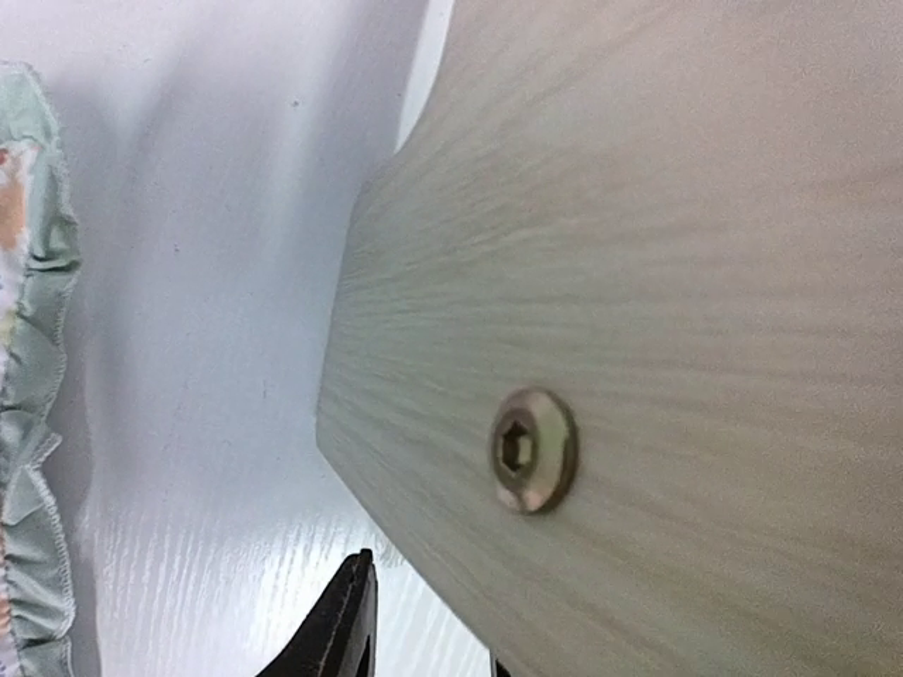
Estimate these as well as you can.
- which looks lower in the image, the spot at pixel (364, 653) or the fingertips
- The spot at pixel (364, 653).
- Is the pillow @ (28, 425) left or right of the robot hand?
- Left.
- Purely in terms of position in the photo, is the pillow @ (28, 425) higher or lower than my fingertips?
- Higher.
